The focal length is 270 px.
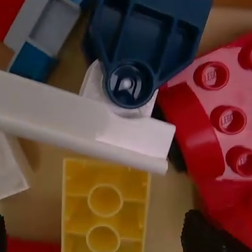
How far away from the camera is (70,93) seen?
2.99 inches

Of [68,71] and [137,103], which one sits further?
[68,71]

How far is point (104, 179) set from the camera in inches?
4.07

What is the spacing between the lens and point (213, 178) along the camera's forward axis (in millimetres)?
101

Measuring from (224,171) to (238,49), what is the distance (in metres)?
0.04

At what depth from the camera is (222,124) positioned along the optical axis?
0.10 metres

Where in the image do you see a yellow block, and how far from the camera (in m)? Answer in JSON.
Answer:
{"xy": [104, 219], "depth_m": 0.104}

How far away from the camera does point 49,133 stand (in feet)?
0.24

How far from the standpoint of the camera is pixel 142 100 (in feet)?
0.27

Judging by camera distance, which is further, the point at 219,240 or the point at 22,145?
the point at 22,145

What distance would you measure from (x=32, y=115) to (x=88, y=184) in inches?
1.62

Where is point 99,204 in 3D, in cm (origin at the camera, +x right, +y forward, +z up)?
(-1.0, 10.4, -3.0)

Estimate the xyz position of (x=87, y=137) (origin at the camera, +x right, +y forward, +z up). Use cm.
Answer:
(-1.1, 7.7, -0.3)

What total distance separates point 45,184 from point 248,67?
97 mm

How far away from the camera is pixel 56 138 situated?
0.07 m

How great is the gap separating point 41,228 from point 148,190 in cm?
6.2

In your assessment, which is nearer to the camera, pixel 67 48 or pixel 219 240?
pixel 219 240

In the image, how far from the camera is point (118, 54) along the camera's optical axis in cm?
8.2
